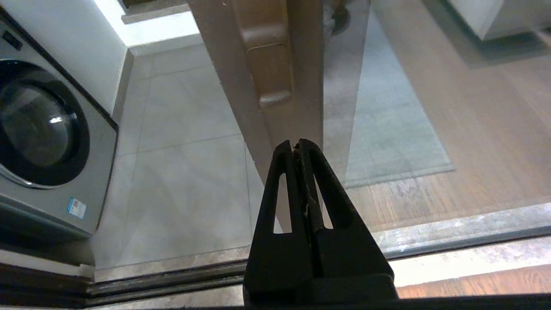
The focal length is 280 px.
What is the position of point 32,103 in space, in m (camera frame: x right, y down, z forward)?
(-0.983, -0.214, 1.104)

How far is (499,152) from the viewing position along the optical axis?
1249 mm

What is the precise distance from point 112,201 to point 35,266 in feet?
1.501

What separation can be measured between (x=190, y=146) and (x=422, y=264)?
48.17 inches

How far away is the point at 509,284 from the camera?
0.962 m

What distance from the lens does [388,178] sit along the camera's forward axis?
1.262 meters

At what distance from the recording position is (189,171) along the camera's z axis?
1.443m

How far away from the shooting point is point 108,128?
1.539 meters

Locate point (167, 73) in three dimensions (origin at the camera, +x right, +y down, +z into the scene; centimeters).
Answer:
(-70.7, -53.9, 179.1)

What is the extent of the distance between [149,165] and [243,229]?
655mm

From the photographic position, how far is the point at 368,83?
5.120 feet

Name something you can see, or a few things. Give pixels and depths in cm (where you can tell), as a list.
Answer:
- stile (301, 86)
- floor track (164, 280): 116.9 cm
- rug (388, 128): 140.1 cm
- handle (265, 56)

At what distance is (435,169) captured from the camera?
4.106ft

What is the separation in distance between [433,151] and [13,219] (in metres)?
1.776

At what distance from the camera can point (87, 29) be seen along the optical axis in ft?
4.924

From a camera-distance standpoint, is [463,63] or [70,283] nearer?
[70,283]
